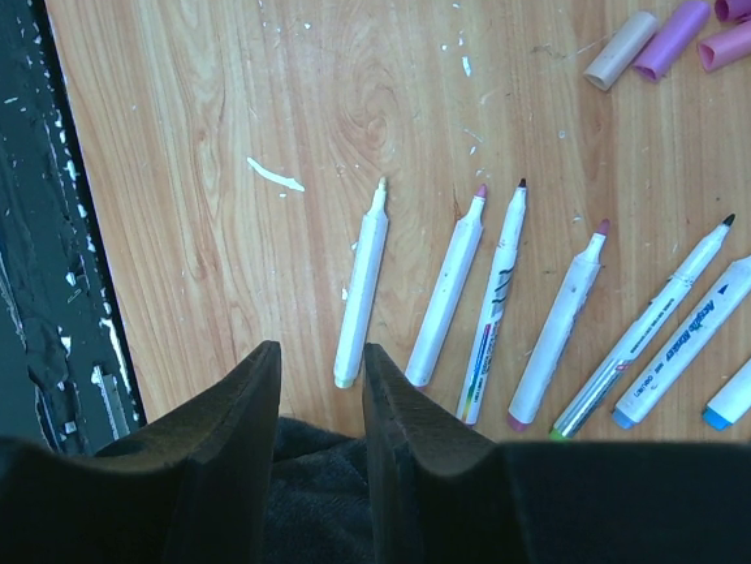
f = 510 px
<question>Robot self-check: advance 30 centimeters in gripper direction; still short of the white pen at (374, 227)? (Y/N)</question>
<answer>N</answer>
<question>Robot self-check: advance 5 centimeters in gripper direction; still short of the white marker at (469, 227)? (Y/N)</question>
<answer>Y</answer>
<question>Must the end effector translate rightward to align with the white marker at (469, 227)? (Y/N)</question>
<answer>Y</answer>
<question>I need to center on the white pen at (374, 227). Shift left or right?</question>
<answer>right</answer>
